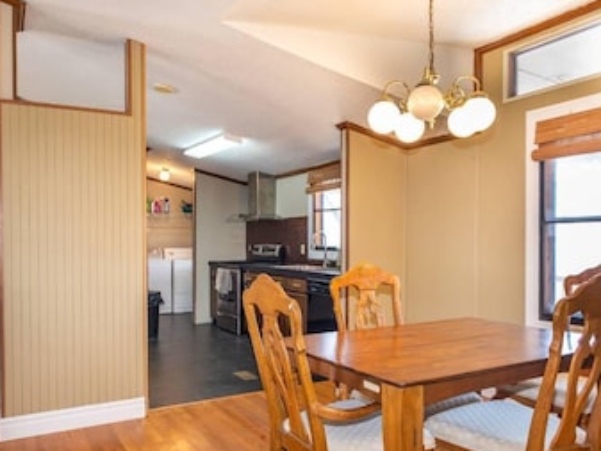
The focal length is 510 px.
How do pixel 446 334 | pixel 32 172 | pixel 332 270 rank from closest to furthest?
pixel 446 334 < pixel 32 172 < pixel 332 270

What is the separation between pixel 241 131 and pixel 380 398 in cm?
415

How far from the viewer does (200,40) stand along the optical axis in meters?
3.52

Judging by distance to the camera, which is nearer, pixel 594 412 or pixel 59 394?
pixel 594 412

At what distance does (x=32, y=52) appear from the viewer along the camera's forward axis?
398 cm

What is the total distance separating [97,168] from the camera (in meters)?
3.28

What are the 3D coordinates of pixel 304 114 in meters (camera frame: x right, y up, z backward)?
(0.03, 1.00, -4.71)

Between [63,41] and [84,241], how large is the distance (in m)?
1.55

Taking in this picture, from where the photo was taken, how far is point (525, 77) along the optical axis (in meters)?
3.66

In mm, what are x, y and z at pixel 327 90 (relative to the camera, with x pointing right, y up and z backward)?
(206, 1058, -4055)

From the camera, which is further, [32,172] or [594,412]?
[32,172]

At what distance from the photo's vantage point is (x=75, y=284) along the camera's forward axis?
319 cm

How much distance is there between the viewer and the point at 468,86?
428 cm

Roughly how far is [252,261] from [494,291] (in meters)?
4.15

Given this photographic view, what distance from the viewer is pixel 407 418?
156cm

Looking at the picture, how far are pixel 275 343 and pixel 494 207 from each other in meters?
2.60

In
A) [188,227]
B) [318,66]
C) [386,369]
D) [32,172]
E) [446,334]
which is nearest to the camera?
[386,369]

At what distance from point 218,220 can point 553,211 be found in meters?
5.07

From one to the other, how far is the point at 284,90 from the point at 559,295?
256 cm

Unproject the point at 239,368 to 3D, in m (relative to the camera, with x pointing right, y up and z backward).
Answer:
(-0.57, -1.34, -4.66)

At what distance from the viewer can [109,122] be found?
131 inches

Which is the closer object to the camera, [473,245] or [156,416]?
[156,416]

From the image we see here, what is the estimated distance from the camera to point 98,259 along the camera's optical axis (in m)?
3.27
